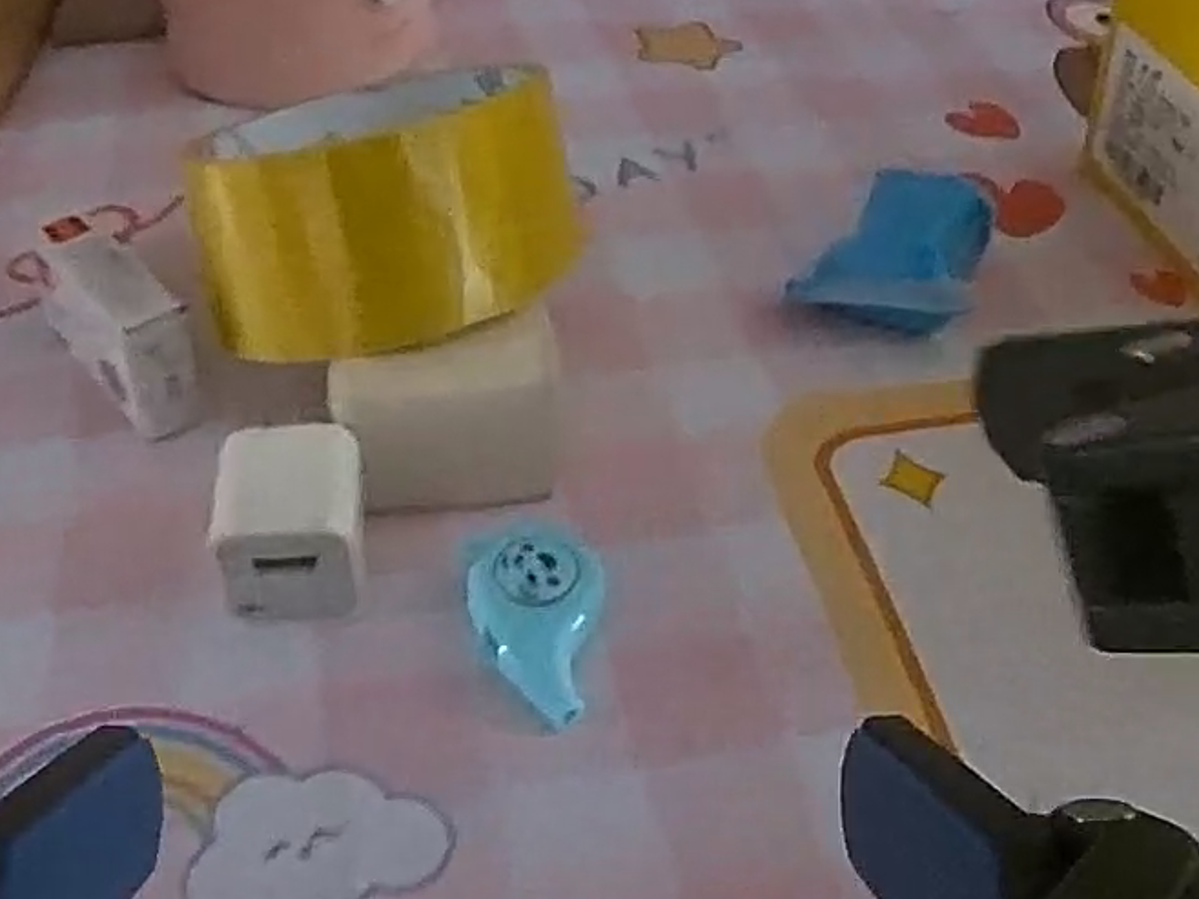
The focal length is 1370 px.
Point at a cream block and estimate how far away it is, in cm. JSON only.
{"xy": [452, 407], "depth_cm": 25.9}
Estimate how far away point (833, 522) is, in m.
0.27
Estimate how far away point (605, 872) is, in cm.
20.9
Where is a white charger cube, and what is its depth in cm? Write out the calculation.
Pixel: (292, 522)
Opposite edges: (281, 426), (288, 619)
Span in pixels = sqrt((288 - 281)^2 + (619 - 426)^2) = 193 px
Physical span: about 3.6 cm
Distance from the camera = focal length * physical span / span in pixels = 1370 * 3.6 / 193 = 25.6 cm
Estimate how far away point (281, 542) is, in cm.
23.7
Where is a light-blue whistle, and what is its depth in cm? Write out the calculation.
Pixel: (534, 619)
Opposite edges: (533, 520), (533, 717)
Span in pixels = 717 - 520 = 197 px
Physical span: about 3.6 cm
Distance from the camera = focal length * physical span / span in pixels = 1370 * 3.6 / 197 = 25.0 cm
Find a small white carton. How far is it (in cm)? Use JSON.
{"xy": [124, 334], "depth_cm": 27.2}
